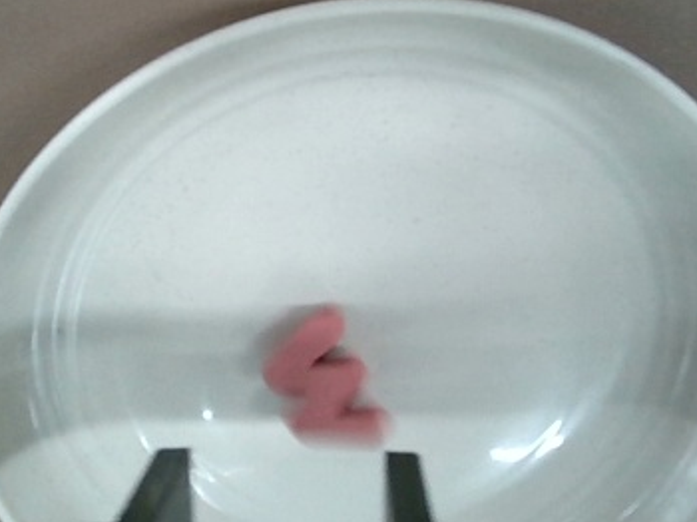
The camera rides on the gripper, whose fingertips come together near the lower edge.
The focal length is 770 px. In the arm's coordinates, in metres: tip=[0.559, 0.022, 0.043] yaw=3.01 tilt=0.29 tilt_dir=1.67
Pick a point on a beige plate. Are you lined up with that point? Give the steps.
Beige plate: at (98, 194)
Spot straight below the gripper: (287, 383)
Gap right in the picture ≈ -0.040 m
Gap up in the picture ≈ 0.057 m
Picture right, in the arm's axes = (cos(yaw), sin(yaw)) = (cos(3.01), sin(3.01)) = (-0.991, 0.131)
Picture up, in the arm's axes = (-sin(yaw), cos(yaw)) = (-0.131, -0.991)
Move = gap right · picture right + gap up · picture up = -0.040 · (-0.991, 0.131) + 0.057 · (-0.131, -0.991) = (0.032, -0.062) m
New position = tip + move = (0.559, 0.022) + (0.032, -0.062) = (0.591, -0.040) m
Distance to move = √(0.032² + (-0.062)²) = 0.070 m
Lined up (within 0.02 m)? 0.070 ≥ 0.02, so no
